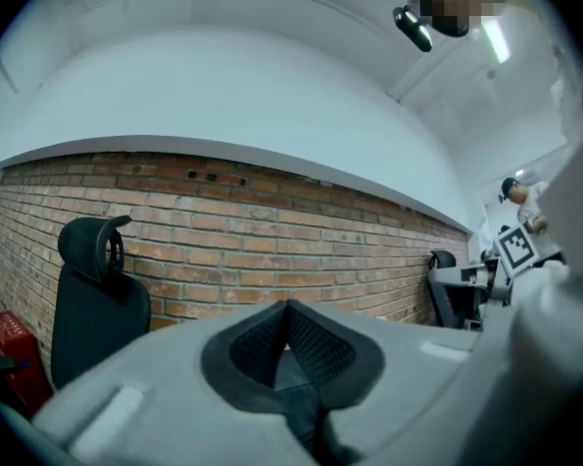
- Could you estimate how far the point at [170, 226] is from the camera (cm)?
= 41.2
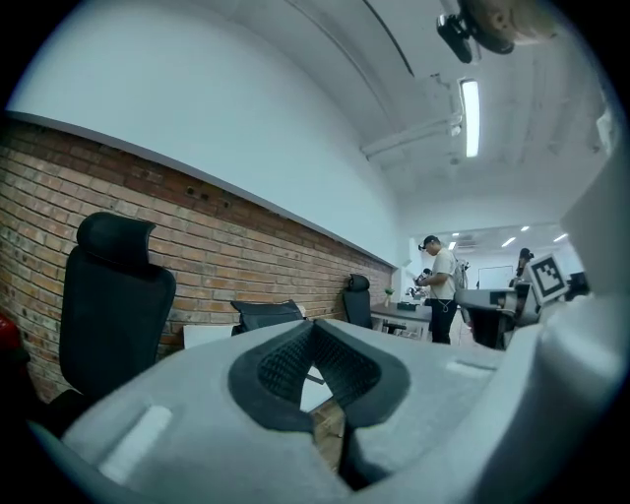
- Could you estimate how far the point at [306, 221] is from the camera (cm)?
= 96.0
